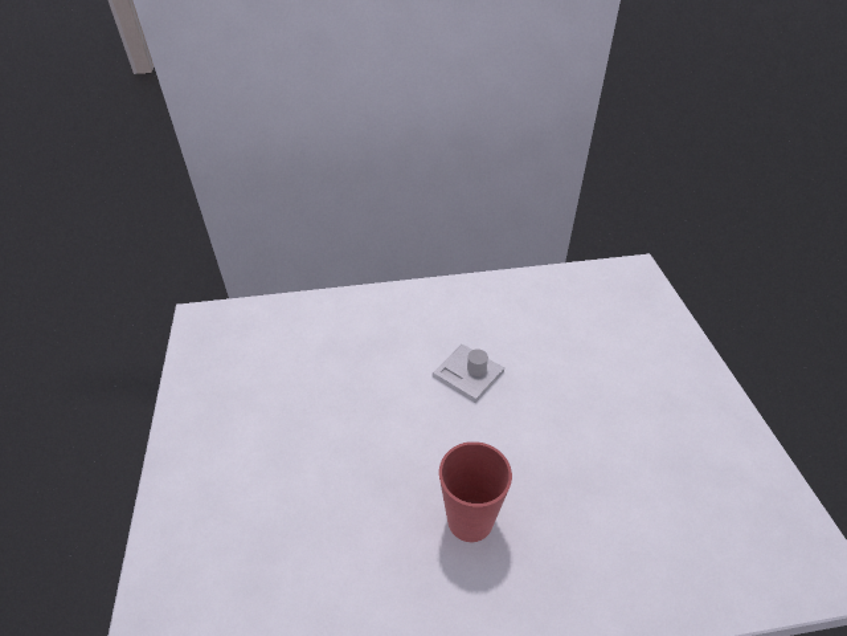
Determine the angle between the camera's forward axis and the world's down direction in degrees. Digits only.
45
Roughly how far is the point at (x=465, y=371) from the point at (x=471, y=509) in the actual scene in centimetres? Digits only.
24.3
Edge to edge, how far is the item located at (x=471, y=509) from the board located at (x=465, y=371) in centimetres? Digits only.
12.8
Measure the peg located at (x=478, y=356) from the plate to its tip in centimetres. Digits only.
2.3
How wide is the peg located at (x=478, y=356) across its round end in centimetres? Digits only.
2.5
